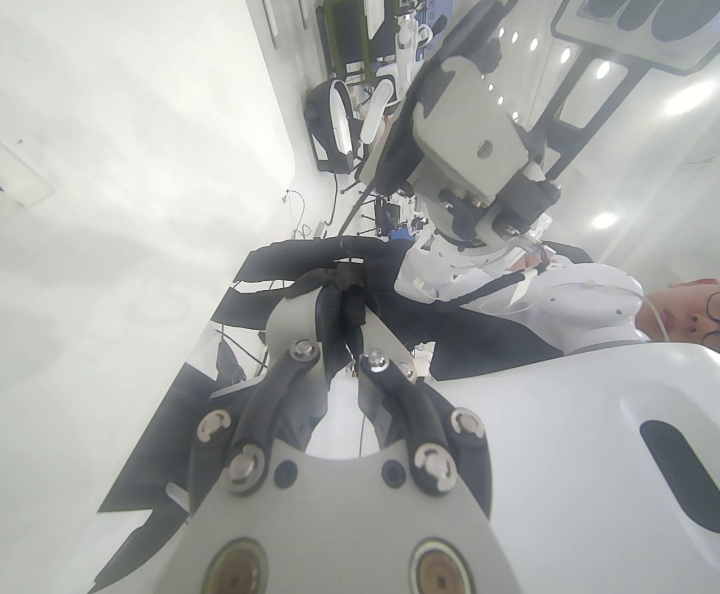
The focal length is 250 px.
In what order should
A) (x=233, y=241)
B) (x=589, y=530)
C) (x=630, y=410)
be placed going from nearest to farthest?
1. (x=589, y=530)
2. (x=630, y=410)
3. (x=233, y=241)

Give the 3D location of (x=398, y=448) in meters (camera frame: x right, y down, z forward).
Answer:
(0.014, 0.041, 0.067)

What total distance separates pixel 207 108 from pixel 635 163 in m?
5.260

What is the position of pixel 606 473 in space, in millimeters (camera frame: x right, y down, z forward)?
(219, 150, 211)

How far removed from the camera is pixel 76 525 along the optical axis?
21.2 cm

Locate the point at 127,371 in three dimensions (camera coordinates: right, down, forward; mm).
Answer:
(-219, 76, 250)

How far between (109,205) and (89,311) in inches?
3.94

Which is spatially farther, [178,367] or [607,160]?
[607,160]

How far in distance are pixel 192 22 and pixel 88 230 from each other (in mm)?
307

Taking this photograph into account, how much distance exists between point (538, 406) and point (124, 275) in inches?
17.54

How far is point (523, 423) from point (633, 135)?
5195mm

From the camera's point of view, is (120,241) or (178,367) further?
(178,367)

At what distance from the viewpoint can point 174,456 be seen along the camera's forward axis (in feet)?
1.887

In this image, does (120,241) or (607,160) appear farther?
(607,160)

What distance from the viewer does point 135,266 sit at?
0.258m

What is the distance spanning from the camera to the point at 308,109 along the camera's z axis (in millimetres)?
2159

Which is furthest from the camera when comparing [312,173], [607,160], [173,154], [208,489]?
[607,160]

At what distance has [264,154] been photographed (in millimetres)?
478

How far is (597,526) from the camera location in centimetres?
19.8

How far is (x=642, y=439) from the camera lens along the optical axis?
213 mm

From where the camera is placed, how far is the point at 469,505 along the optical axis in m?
0.054

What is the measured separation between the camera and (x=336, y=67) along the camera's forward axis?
261.8 centimetres

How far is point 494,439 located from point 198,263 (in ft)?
1.340
